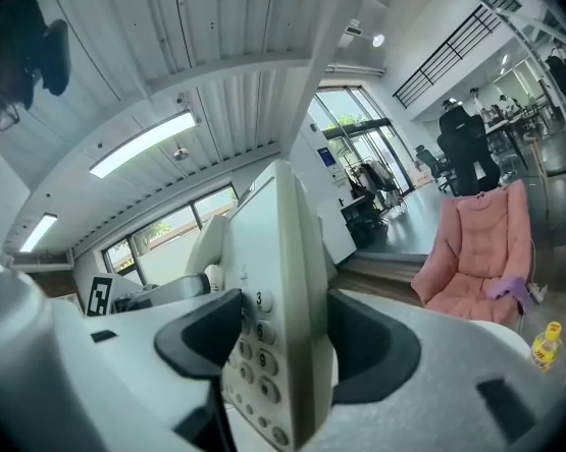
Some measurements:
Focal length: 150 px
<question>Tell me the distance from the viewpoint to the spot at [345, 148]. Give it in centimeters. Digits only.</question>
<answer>386</answer>
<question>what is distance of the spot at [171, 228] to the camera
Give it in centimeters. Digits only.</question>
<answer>278</answer>
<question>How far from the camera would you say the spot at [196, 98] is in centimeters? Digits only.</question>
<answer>120</answer>
